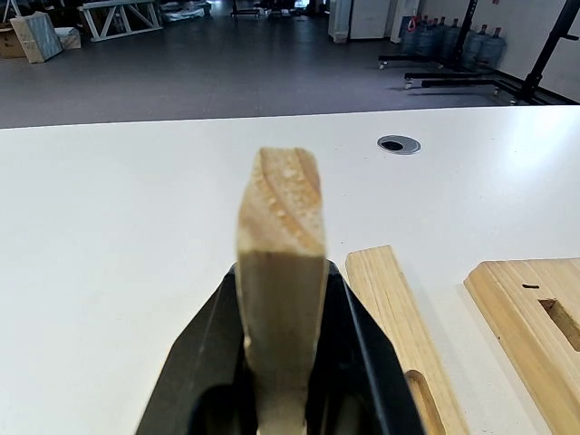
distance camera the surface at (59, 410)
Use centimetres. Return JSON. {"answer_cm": 15.8}
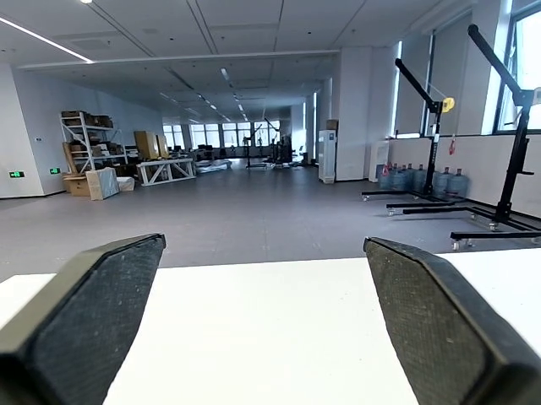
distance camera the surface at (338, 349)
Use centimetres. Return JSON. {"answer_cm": 26.4}
